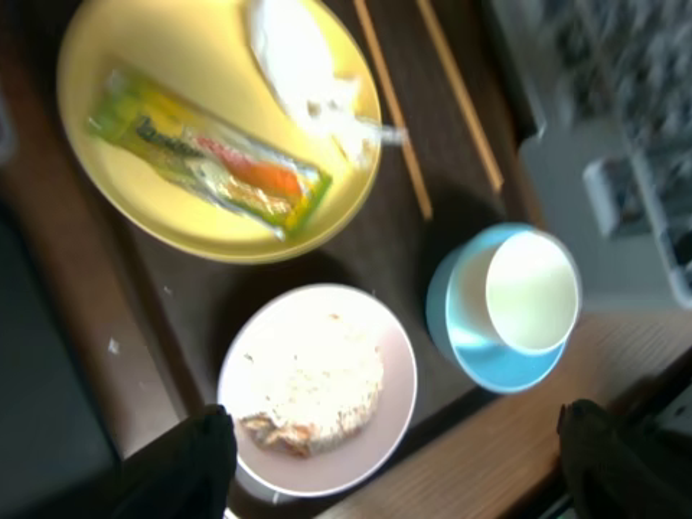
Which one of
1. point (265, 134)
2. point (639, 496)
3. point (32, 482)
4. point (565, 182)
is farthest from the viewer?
point (565, 182)

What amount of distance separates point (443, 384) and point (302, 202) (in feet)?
0.572

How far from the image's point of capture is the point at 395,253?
347mm

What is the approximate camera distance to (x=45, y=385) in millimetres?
260

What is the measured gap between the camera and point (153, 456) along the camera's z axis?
75 millimetres

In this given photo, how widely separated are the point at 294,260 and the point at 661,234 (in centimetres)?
26.5

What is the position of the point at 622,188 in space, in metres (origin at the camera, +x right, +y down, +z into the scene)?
(0.212, -0.055, 0.339)

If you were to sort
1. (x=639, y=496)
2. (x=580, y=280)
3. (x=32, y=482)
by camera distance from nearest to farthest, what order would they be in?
(x=639, y=496) < (x=32, y=482) < (x=580, y=280)

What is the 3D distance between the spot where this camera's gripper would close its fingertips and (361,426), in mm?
229

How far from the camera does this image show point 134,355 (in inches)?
10.97

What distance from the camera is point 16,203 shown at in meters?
0.263

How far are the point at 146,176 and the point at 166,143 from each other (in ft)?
0.073

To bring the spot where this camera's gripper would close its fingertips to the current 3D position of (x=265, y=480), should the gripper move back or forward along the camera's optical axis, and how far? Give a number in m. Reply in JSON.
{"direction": "forward", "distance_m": 0.176}

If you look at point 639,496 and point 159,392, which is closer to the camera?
point 639,496

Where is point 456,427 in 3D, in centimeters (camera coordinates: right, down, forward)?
(8.6, 13.1, 35.8)

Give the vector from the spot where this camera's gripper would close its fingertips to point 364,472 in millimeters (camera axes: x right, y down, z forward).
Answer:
(3, 98, 194)

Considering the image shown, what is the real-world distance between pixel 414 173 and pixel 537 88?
0.120 meters

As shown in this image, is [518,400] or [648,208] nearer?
[648,208]

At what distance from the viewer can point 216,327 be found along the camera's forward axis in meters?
0.297

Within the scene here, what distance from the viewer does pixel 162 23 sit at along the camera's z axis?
289 millimetres

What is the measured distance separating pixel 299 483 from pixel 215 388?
0.249 ft

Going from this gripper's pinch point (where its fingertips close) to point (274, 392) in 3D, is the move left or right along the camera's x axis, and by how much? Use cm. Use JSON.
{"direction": "left", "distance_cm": 5.3}

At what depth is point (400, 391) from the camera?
12.04 inches

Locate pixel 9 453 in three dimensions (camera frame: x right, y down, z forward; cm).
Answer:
(-17.0, 9.8, 25.3)

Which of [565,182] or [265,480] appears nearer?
[265,480]

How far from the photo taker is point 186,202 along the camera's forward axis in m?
0.291

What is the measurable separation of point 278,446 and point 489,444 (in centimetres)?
17.8
